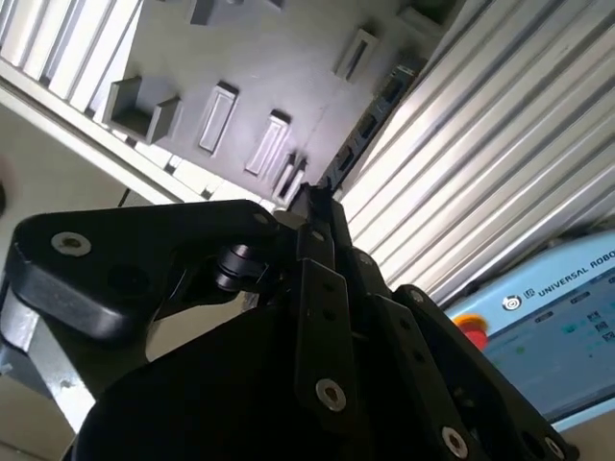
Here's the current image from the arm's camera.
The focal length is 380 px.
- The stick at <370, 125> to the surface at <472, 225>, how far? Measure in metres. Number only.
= 0.238
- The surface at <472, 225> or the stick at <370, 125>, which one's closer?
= stick at <370, 125>
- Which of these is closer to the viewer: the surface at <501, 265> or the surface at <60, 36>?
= surface at <60, 36>
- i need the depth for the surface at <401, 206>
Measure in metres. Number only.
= 0.350
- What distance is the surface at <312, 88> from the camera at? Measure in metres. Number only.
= 0.300
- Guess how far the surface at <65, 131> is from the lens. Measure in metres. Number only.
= 0.331
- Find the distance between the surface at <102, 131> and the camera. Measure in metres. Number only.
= 0.331
